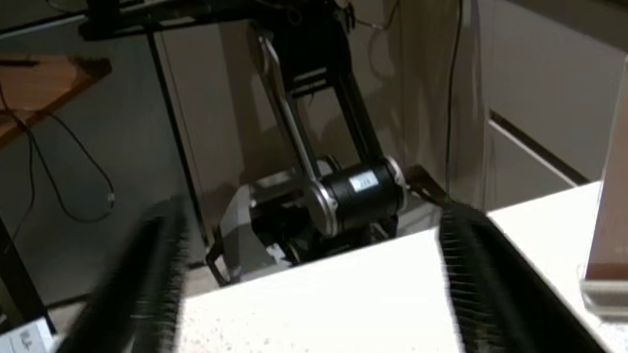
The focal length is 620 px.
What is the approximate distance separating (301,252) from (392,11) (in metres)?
0.688

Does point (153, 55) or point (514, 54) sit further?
point (153, 55)

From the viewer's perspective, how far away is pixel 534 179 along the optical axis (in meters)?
1.363

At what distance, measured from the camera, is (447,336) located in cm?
39.0

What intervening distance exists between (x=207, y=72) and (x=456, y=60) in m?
0.625

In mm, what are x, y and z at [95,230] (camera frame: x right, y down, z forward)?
(-617, 152, 1687)

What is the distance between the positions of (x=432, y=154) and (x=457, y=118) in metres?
0.222

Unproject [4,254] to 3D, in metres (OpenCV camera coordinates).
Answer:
(-0.644, 0.160, 1.220)

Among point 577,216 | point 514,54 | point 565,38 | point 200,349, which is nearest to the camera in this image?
point 200,349

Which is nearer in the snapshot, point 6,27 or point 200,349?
point 200,349

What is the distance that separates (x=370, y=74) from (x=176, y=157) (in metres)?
0.569

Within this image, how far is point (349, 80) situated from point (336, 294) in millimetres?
900

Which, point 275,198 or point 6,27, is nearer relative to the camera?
point 6,27

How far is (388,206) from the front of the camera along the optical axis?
1.222 metres

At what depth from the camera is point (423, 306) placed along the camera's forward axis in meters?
0.413

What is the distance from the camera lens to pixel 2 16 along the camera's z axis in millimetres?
1211

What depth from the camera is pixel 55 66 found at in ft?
3.556

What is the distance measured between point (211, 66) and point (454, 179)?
0.724 metres

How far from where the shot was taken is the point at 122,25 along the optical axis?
115.8 centimetres

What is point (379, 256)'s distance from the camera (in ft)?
1.518

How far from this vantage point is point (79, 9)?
1.264m

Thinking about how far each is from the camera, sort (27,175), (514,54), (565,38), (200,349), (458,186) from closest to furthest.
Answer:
1. (200,349)
2. (565,38)
3. (514,54)
4. (27,175)
5. (458,186)

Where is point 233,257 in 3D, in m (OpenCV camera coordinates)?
(-0.196, 0.200, 1.476)
